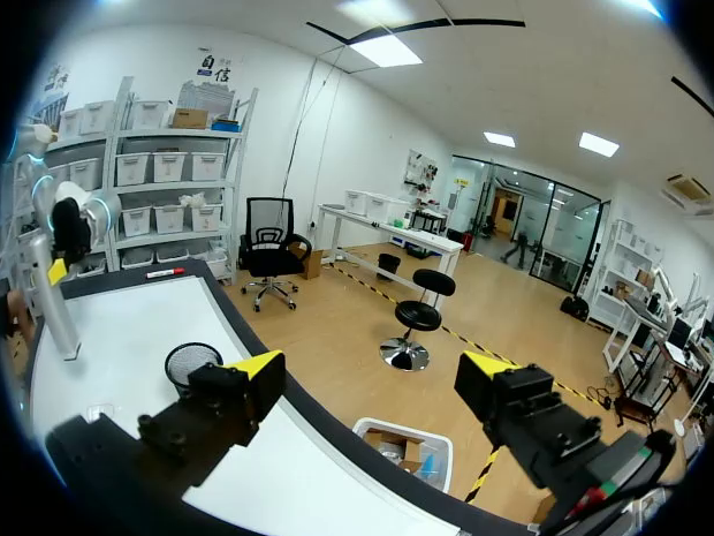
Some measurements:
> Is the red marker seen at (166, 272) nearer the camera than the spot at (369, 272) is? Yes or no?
yes
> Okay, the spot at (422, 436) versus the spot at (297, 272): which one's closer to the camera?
the spot at (422, 436)
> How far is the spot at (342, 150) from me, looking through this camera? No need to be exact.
approx. 3.1 meters
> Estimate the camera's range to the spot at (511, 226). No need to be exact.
approx. 5.0 meters
